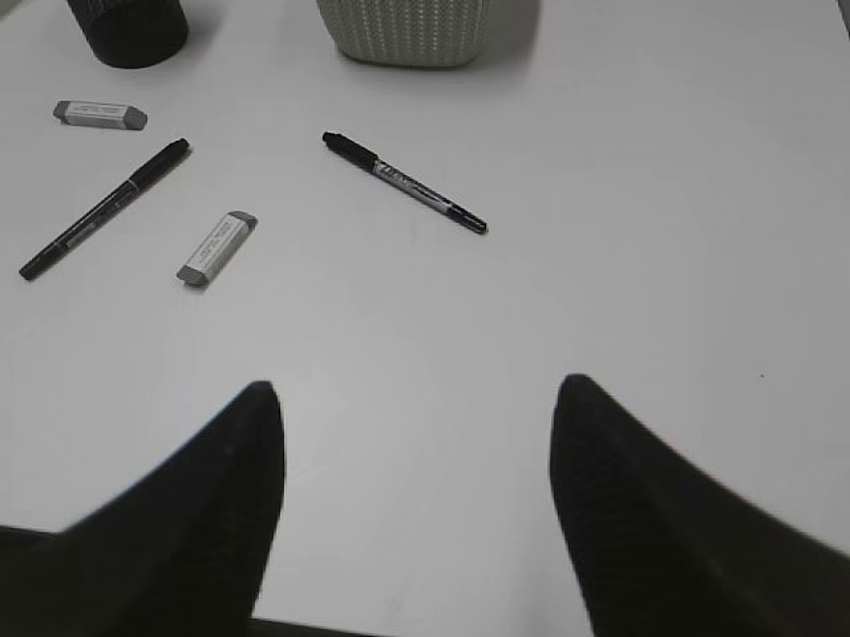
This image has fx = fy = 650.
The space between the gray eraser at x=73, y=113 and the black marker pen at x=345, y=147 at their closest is 5 inches.
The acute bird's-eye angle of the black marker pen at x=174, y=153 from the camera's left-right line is 55 deg.
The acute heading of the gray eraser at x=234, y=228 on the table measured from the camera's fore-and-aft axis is 28 deg.
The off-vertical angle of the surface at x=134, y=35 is 9 deg.
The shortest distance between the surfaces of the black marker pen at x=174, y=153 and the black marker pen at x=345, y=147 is 4 inches.
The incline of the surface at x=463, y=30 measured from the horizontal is 82 deg.
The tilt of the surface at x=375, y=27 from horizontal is 82 deg.
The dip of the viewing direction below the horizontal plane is 60 deg.
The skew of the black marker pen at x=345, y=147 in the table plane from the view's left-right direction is 38 deg.
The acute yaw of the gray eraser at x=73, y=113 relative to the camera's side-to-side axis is 7 deg.
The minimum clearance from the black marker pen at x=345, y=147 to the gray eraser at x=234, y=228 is 3 inches.
